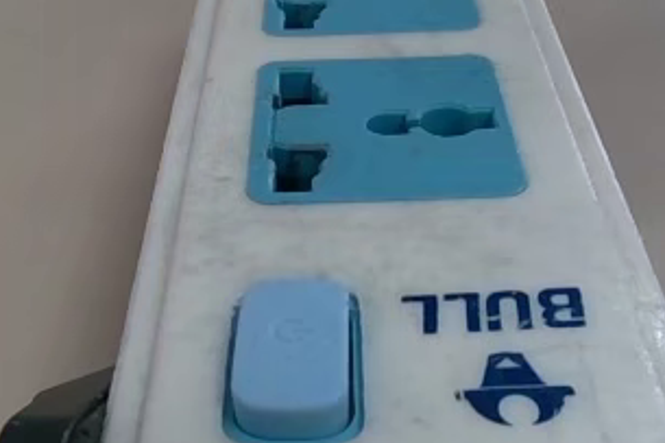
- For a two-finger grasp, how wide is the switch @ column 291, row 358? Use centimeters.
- 1.1 centimeters
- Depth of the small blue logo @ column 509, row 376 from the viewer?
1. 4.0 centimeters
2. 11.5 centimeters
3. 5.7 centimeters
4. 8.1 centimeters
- 4. 8.1 centimeters
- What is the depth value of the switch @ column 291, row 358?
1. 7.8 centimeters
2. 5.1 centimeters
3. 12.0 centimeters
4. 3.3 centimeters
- 1. 7.8 centimeters
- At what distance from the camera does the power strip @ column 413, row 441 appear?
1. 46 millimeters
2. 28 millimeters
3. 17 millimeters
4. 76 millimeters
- 4. 76 millimeters
